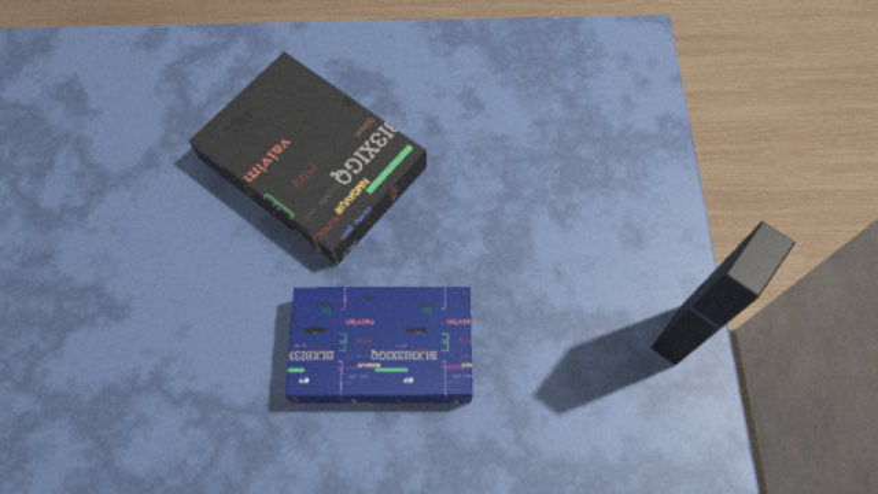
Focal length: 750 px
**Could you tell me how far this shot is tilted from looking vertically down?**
Approx. 23°.

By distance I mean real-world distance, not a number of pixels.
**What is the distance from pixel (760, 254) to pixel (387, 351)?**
Approx. 17.6 centimetres.

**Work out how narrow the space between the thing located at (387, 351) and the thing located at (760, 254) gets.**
Approx. 9.4 centimetres.

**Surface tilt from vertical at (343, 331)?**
Approx. 90°.

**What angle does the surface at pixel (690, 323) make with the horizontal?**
Approx. 90°.

